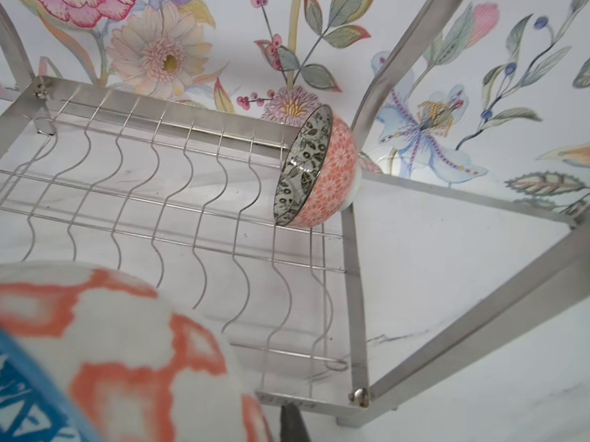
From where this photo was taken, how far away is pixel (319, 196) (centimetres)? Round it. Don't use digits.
Twenty-nine centimetres
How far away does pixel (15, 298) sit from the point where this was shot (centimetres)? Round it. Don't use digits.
Five centimetres
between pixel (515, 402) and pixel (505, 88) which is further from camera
Pixel (505, 88)
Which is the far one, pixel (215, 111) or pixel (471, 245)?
Pixel (471, 245)
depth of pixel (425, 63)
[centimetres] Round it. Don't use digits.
Forty-four centimetres
